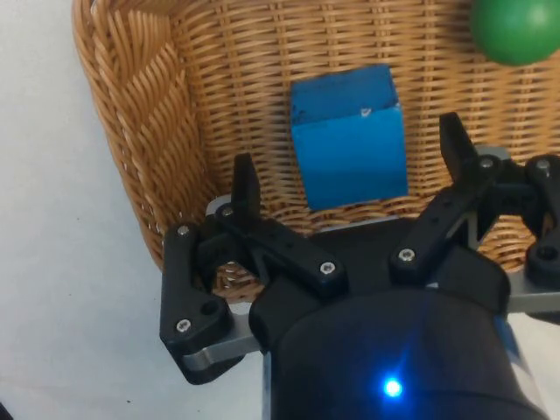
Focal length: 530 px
Seen from the camera, point (421, 191) lies further off than the ball @ (516, 26) by about 4.0 inches.
Between point (528, 41) and point (480, 133), the one more in the foreground is point (528, 41).
The distance between the camera and the cube @ (349, 135) comes out to 8.9 inches.
